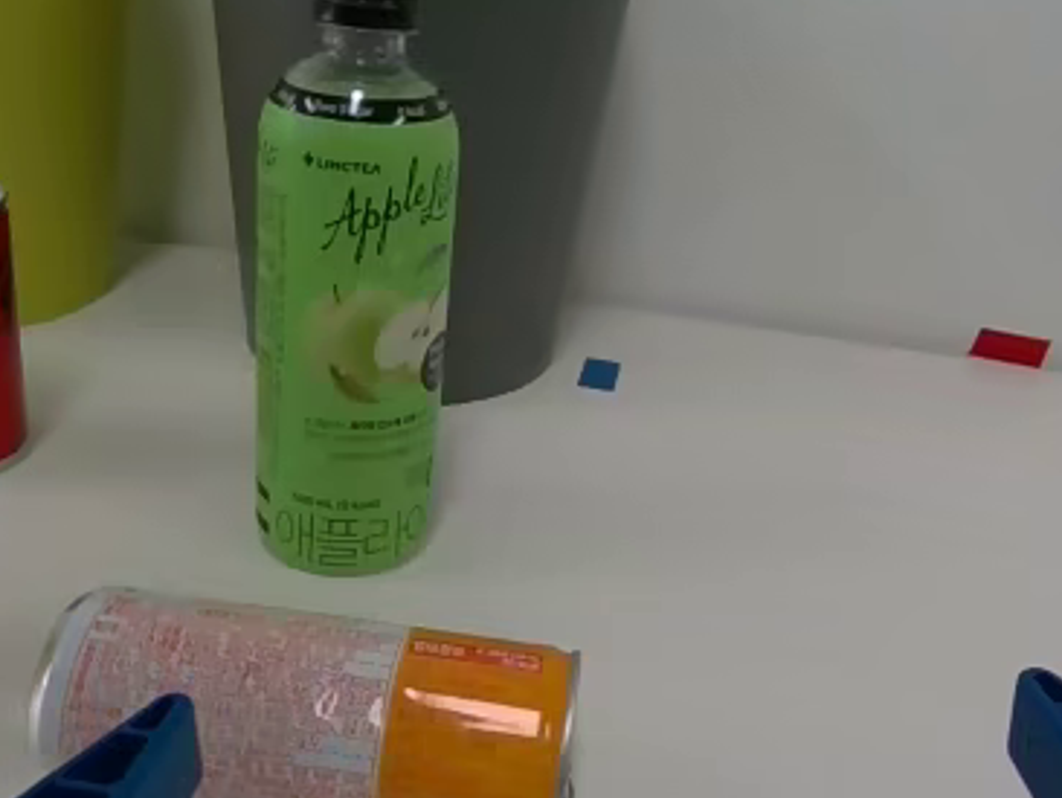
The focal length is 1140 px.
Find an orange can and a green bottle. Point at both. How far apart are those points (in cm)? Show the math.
Orange can: at (277, 715), depth: about 27.6 cm
Green bottle: at (358, 172), depth: about 33.9 cm
Difference in the image plane: about 14.4 cm
Depth difference = 33.9 - 27.6 = 6.3 cm
Distance = sqrt(difference in the image plane^2 + depth difference^2) = sqrt(14.4^2 + 6.3^2) = 15.7 cm
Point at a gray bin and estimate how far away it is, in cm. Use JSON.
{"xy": [523, 24], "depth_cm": 46.2}
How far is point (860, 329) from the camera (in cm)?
68.6
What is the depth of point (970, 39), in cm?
60.7
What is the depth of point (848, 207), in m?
0.652
